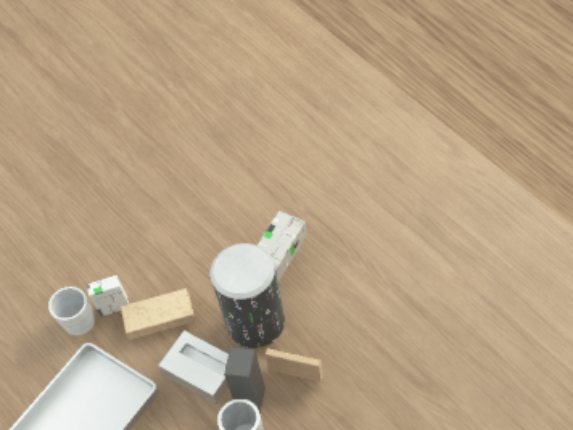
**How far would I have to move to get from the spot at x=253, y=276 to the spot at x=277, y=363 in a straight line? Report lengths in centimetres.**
11.1 centimetres

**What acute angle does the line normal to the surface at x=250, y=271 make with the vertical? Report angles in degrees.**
0°

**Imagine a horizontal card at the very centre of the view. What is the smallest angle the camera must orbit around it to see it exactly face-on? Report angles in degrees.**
35°

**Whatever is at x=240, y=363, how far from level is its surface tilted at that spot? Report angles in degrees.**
0°

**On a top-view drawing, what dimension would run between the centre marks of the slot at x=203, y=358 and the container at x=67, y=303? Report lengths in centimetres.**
16.3 centimetres

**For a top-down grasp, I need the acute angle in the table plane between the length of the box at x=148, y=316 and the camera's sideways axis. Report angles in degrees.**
15°

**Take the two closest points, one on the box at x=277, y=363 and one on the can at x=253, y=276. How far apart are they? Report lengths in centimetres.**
2.1 centimetres

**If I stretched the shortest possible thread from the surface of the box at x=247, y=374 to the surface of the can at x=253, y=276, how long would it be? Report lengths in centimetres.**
4.4 centimetres

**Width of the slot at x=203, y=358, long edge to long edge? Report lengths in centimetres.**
1.4 centimetres

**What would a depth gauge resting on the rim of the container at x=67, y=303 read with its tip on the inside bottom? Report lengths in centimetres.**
4.1 centimetres

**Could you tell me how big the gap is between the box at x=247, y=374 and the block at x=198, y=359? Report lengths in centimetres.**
1.2 centimetres

